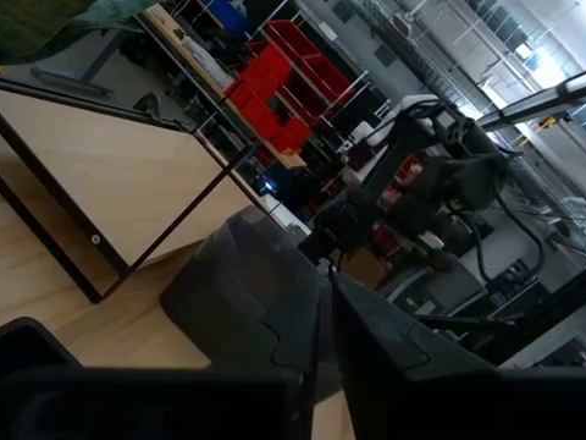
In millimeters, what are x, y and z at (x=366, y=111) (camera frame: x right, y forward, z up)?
(644, 3458, 943)

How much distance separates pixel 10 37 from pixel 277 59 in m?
2.399

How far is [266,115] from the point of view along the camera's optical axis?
255.9 centimetres

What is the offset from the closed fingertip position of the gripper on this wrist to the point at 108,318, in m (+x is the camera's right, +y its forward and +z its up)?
(-0.166, 0.221, -0.063)

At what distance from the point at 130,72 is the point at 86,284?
3727 millimetres

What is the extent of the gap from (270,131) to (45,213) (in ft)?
7.559

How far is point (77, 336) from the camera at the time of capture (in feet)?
0.964

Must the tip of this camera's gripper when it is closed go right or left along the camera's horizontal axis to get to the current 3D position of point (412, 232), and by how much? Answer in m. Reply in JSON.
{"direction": "right", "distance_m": 0.157}

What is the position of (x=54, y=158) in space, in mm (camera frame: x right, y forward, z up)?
(-209, 344, 54)

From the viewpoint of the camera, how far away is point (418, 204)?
21.77 inches

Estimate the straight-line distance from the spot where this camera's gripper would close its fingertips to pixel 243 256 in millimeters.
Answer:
284

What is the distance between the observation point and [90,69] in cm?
312.1

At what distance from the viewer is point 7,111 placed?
339 mm

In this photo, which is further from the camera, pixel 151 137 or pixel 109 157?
pixel 151 137

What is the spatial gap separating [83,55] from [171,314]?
339.4 cm

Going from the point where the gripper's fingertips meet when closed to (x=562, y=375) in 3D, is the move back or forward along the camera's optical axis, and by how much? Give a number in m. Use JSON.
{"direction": "back", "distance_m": 0.074}

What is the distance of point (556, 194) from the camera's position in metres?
3.785

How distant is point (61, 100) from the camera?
1.417ft

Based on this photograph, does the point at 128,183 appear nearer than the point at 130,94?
Yes

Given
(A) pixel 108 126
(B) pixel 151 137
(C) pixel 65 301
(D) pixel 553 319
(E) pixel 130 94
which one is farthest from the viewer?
(E) pixel 130 94

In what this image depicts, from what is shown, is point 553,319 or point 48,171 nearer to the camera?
point 48,171

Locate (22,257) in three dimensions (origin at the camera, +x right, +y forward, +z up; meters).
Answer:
(-0.210, 0.304, -0.029)

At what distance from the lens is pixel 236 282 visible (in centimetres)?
37.8

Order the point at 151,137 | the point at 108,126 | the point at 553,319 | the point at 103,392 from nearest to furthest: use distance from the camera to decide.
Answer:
the point at 103,392 → the point at 108,126 → the point at 151,137 → the point at 553,319

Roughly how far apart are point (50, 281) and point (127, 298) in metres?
0.072

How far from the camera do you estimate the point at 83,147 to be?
0.399 metres

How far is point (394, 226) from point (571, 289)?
1.181 ft
